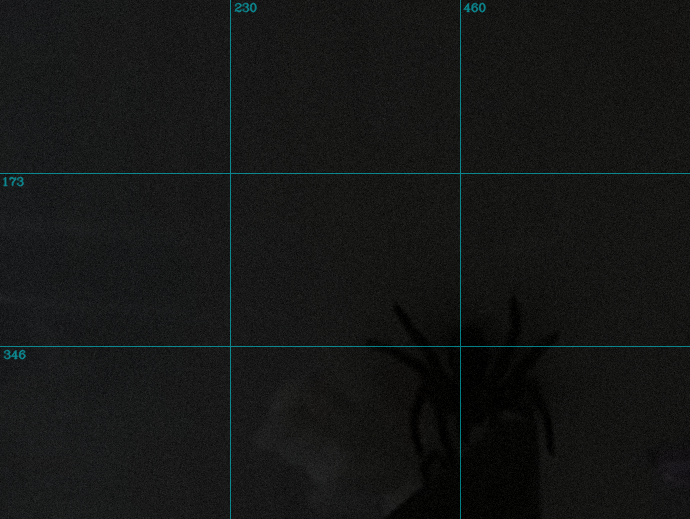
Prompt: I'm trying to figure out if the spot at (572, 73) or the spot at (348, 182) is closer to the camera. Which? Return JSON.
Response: {"value": "spot at (572, 73)"}

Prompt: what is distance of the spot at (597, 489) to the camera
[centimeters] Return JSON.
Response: {"value_cm": 16.6}

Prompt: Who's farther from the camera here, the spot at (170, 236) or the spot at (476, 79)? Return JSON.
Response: {"value": "spot at (170, 236)"}

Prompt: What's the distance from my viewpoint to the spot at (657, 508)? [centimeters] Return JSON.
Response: {"value_cm": 16.3}

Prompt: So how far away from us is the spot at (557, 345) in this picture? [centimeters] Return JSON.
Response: {"value_cm": 15.2}

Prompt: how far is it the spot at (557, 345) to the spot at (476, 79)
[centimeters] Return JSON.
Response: {"value_cm": 4.4}

